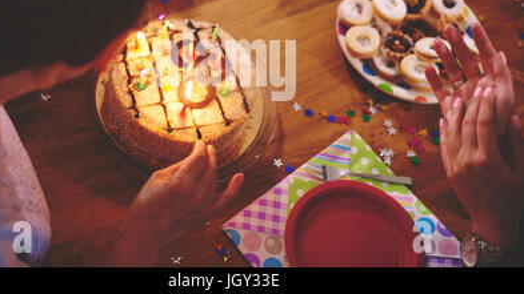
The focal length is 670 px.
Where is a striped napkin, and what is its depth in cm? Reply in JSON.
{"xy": [290, 189], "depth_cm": 93.5}
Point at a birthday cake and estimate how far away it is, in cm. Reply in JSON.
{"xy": [176, 92], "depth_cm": 91.0}
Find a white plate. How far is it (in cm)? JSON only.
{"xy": [372, 72], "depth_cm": 103.1}
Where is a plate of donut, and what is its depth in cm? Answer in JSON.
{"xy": [400, 29], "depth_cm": 106.8}
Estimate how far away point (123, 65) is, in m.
0.917
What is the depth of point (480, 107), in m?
0.878
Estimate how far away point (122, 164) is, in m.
0.930
